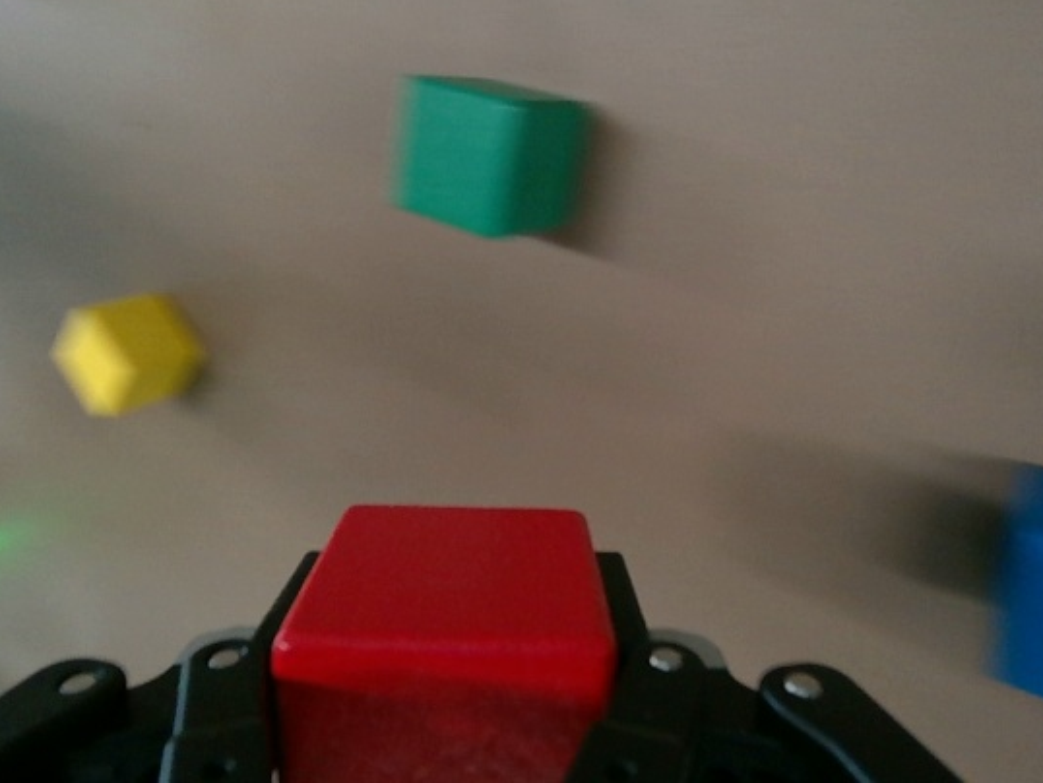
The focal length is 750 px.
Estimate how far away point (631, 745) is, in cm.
9.0
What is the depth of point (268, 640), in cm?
12.3
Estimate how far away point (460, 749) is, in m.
0.11
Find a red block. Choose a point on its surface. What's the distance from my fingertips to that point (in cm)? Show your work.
Where the fingertips would meet: at (469, 594), depth ≈ 16.4 cm
Red block: at (446, 648), depth ≈ 10.9 cm
Forward = object depth − fingertip depth = 10.9 − 16.4 = -5.5 cm
Right of the fingertips ≈ 0.0 cm
Down from the fingertips ≈ -1.2 cm
Total distance = √(forward² + right² + down²) = √((-5.5)² + 0.0² + (-1.2)²) = 5.6 cm
